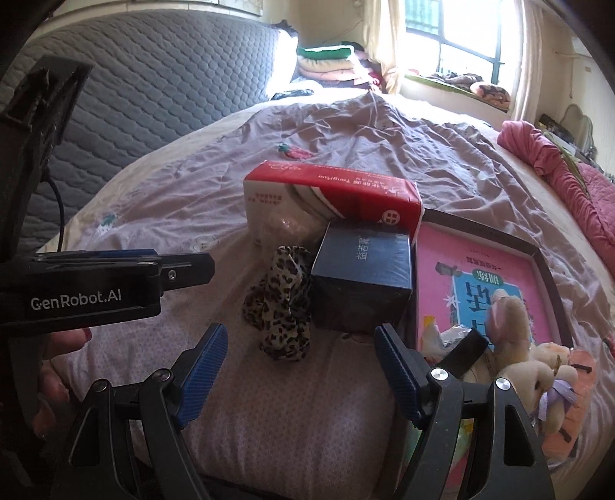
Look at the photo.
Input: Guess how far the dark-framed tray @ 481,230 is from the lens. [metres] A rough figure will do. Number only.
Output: 0.25
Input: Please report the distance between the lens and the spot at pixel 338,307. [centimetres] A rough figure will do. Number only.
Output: 18
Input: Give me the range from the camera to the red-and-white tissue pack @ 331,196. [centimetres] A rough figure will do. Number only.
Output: 21
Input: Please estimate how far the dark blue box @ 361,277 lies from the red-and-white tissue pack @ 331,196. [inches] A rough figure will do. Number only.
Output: 3
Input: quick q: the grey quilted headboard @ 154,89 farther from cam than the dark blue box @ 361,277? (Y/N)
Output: Y
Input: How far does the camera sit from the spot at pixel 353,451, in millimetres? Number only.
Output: 127
